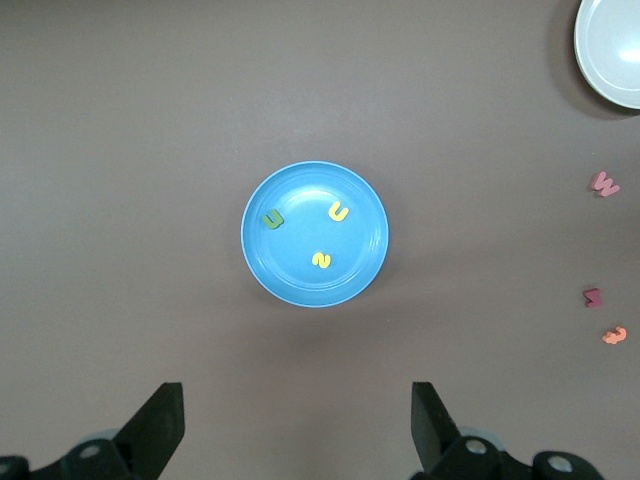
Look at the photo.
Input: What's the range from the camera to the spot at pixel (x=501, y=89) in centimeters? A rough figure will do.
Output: 52
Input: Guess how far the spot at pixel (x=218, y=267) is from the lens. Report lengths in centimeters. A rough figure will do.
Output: 55
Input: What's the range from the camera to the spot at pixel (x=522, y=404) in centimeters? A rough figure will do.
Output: 58
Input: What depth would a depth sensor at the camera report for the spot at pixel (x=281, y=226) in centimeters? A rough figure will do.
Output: 53
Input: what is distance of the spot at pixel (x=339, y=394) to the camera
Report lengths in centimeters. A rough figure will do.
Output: 58
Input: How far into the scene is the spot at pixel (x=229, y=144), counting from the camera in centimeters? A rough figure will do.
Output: 53
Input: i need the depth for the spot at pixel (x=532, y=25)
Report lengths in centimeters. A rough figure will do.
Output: 50
